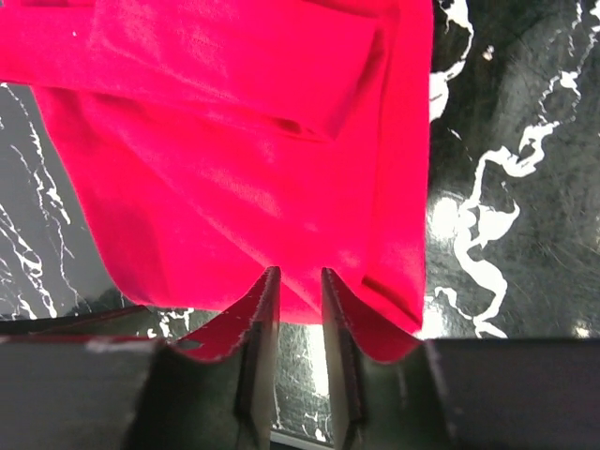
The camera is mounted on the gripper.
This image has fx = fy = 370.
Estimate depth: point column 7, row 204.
Around 0.265 meters
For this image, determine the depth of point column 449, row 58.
Around 0.134 meters
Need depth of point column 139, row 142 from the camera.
Around 0.177 meters
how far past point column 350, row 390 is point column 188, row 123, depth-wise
Around 0.096 meters
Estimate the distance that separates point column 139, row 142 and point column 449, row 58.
Around 0.142 meters
